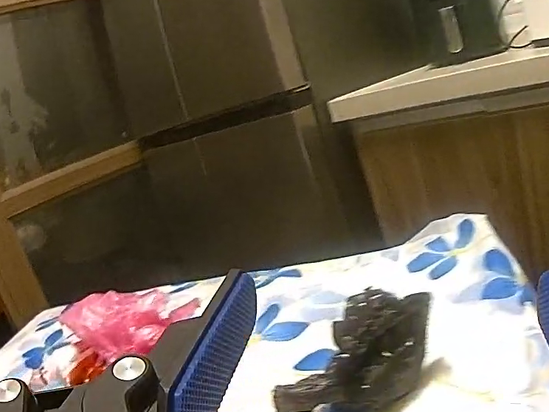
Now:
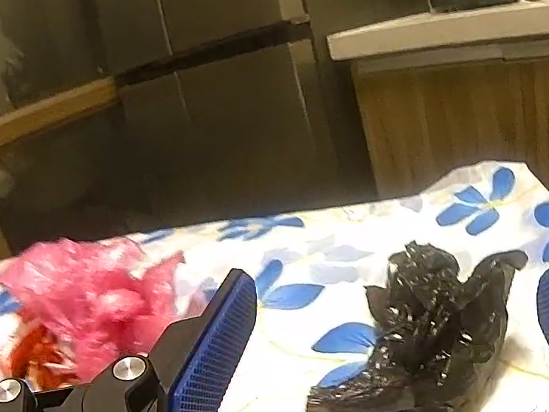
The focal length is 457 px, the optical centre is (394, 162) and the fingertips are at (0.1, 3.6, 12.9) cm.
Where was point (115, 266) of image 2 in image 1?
[148, 309]
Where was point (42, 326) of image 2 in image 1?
[95, 353]
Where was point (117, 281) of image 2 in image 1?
[150, 319]
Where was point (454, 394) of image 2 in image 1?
[377, 394]
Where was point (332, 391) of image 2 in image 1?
[289, 387]
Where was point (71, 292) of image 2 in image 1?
[117, 327]
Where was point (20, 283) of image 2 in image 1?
[78, 322]
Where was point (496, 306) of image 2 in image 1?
[415, 333]
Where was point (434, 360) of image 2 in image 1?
[364, 370]
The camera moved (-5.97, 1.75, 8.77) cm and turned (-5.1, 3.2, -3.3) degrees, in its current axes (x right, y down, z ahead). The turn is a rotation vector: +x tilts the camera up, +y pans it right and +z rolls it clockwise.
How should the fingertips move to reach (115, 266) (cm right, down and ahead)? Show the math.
In image 1: (148, 309)
Lens distortion: too large to triangulate
Depth: about 20.1 cm
Right of the camera: about -14.5 cm
Down from the camera: about 5.4 cm
Offset = (right, down, depth) - fingertips = (-14.5, 5.4, 20.1) - (0.1, 3.6, 12.9) = (-14.6, 1.8, 7.2) cm
Between the fingers? no
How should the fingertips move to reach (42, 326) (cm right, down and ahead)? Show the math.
In image 1: (95, 353)
Lens distortion: too large to triangulate
Depth: about 19.7 cm
Right of the camera: about -20.8 cm
Down from the camera: about 9.7 cm
Offset = (right, down, depth) - fingertips = (-20.8, 9.7, 19.7) - (0.1, 3.6, 12.9) = (-20.9, 6.1, 6.8) cm
Between the fingers? no
